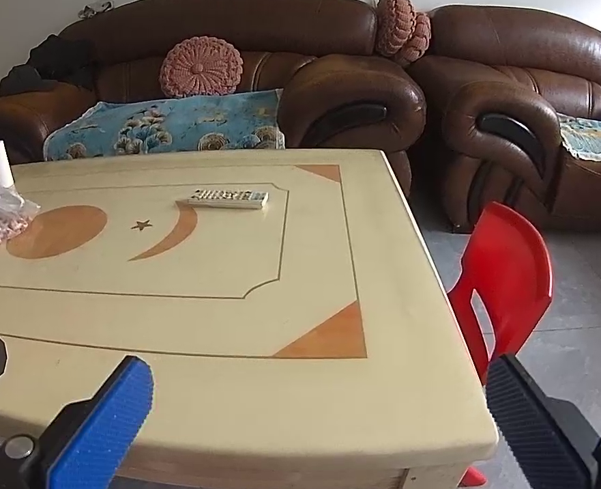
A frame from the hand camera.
pixel (530, 73) z-depth - 1.69 metres
pixel (578, 383) z-depth - 0.88 metres
pixel (376, 141) z-depth - 1.34 metres
pixel (76, 231) z-depth - 0.67 metres
pixel (475, 29) z-depth - 1.68 metres
pixel (1, 127) z-depth - 1.37 metres
depth of pixel (446, 126) - 1.34 metres
